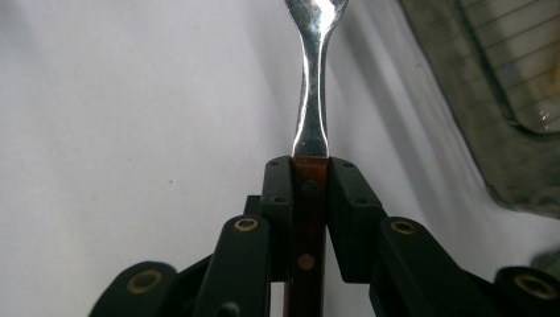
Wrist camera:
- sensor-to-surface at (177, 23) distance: 129 mm
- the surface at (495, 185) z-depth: 119 mm
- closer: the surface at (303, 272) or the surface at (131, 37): the surface at (303, 272)
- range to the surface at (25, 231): 127 mm
